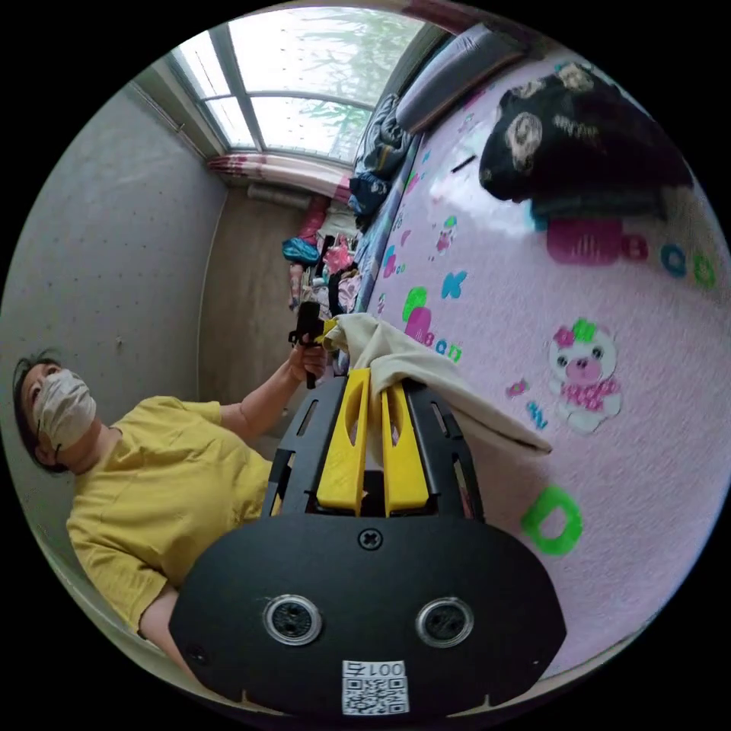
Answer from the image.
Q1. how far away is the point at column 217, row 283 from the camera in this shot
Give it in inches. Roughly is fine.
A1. 121 inches

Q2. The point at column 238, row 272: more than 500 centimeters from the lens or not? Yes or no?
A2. No

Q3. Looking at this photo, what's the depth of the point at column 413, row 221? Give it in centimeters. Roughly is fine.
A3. 90 centimeters

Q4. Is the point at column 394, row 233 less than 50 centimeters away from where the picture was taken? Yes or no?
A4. No

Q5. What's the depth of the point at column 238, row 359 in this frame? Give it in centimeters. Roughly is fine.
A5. 347 centimeters

